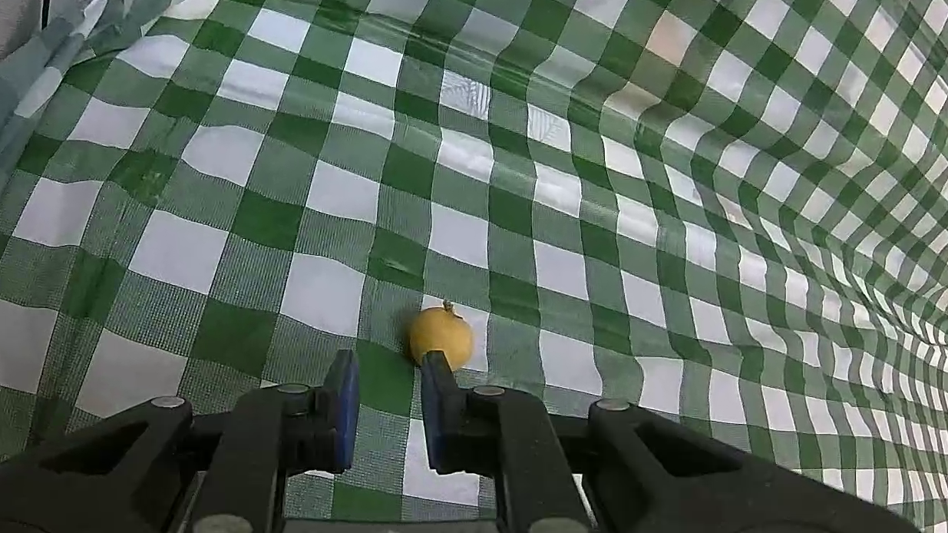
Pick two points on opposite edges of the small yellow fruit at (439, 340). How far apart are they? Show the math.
True span ≈ 2.7 cm
Endpoints: (418, 315), (461, 366)
Span in pixels = √((461 - 418)² + (366 - 315)²) = 67 px
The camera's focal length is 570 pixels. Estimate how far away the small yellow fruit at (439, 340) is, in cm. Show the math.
Distance from the camera = focal length × true span / span in pixels = 570 × 2.7 / 67 = 23.0 cm
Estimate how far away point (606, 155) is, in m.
0.38
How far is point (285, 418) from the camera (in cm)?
9.5
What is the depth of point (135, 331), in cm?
18.9
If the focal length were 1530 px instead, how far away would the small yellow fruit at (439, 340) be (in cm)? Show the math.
Distance from the camera = focal length × true span / span in pixels = 1530 × 2.7 / 67 = 61.7 cm
